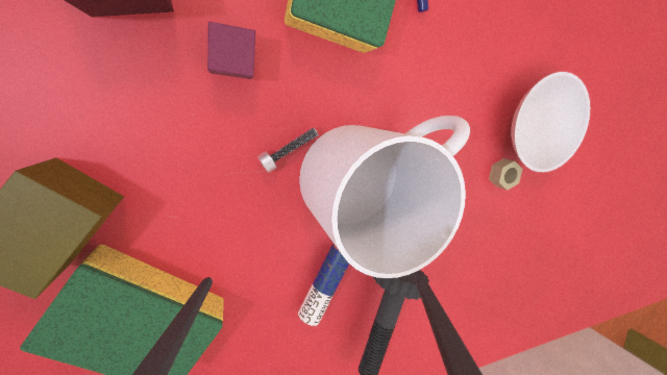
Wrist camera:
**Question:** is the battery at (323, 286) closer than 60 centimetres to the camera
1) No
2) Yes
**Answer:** 2) Yes

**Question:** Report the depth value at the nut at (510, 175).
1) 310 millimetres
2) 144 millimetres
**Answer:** 1) 310 millimetres

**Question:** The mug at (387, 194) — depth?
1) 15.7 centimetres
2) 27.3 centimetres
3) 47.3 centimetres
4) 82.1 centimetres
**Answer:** 2) 27.3 centimetres

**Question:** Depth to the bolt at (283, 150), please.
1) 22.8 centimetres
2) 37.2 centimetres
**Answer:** 1) 22.8 centimetres

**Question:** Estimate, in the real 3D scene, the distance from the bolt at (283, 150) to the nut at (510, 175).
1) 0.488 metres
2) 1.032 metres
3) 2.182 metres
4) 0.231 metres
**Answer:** 4) 0.231 metres

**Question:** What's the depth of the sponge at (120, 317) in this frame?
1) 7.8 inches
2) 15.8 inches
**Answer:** 1) 7.8 inches

